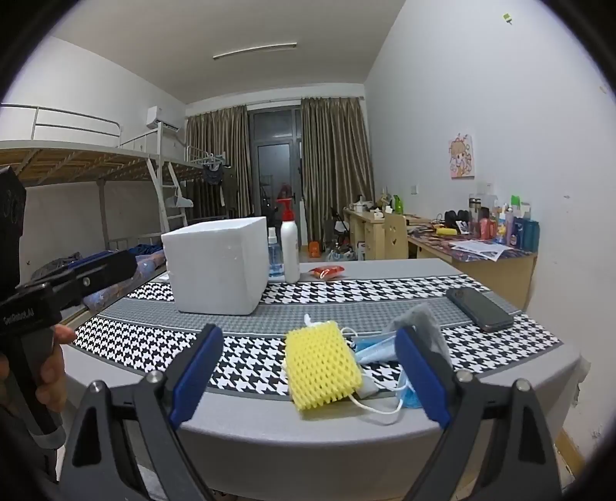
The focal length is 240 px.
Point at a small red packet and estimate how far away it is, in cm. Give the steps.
Pixel: (323, 272)
Edges: (312, 274), (343, 271)
Span in the image = √((343 − 312)² + (274 − 271)²) = 31 px
Physical span ≈ 7.8 cm
Distance = focal length × physical span / span in the image = 240 × 7.8 / 31 = 60.4 cm
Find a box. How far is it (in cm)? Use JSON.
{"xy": [216, 261], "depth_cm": 38.8}
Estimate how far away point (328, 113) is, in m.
3.481
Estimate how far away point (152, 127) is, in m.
2.570
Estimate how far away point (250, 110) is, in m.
3.521
